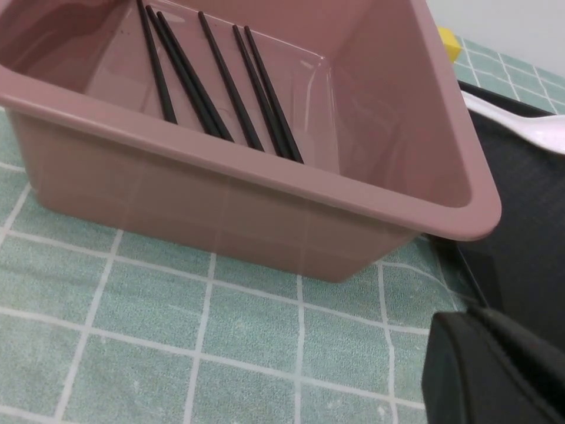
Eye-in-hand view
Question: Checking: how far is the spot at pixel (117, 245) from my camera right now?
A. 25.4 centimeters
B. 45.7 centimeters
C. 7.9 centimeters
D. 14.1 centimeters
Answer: A. 25.4 centimeters

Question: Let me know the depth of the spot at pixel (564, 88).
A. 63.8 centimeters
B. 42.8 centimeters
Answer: A. 63.8 centimeters

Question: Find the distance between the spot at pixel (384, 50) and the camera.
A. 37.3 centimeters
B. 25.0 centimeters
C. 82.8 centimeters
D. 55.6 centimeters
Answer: A. 37.3 centimeters

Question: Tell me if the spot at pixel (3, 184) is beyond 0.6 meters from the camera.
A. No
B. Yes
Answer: A. No

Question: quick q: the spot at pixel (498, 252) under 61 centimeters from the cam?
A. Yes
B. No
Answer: A. Yes

